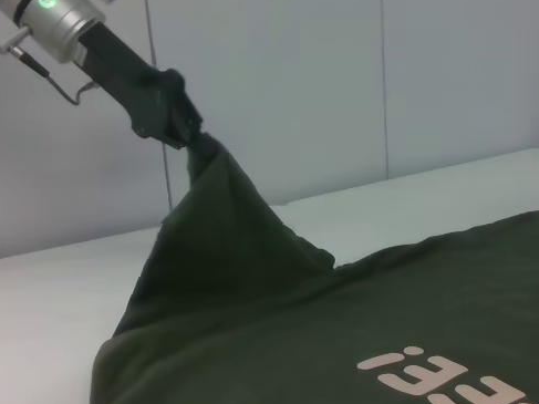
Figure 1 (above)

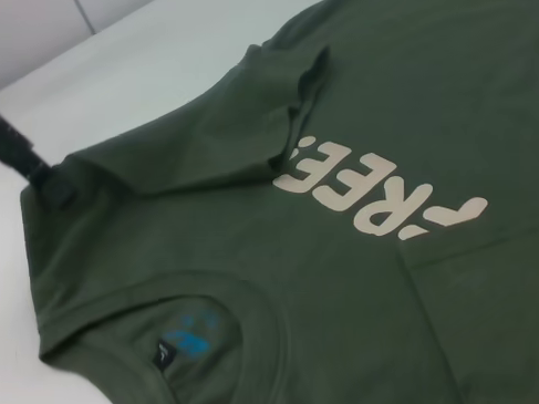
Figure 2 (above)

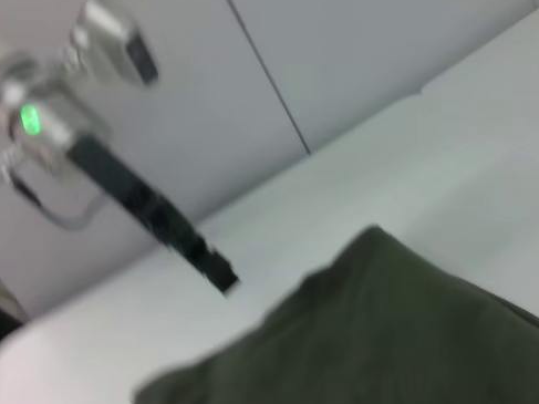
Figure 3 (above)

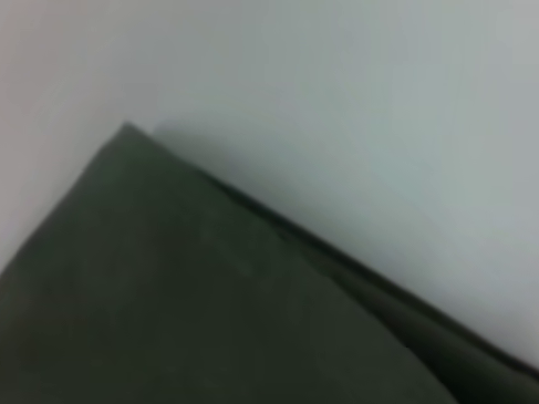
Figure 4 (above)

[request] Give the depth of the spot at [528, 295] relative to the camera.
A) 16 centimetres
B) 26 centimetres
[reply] B
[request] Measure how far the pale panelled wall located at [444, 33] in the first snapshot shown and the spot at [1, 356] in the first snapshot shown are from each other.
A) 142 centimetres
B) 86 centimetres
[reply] B
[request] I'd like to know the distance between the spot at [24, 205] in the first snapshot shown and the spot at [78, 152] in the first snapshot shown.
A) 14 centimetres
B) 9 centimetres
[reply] B
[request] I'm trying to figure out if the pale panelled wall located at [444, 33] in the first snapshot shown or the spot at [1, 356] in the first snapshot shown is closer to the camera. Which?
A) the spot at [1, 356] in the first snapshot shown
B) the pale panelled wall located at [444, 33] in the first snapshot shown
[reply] A
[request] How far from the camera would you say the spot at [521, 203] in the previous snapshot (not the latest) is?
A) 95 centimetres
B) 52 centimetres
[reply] B
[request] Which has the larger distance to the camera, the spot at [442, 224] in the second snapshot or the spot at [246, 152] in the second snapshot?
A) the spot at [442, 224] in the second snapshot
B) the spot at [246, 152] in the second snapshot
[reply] B
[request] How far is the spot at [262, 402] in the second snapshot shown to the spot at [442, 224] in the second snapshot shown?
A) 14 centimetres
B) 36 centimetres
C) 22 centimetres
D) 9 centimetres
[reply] A
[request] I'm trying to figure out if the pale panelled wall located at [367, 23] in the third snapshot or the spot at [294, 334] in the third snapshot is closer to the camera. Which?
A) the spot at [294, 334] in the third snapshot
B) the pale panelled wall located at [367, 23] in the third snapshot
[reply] A
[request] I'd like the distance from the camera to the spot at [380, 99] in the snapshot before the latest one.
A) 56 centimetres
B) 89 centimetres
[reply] B
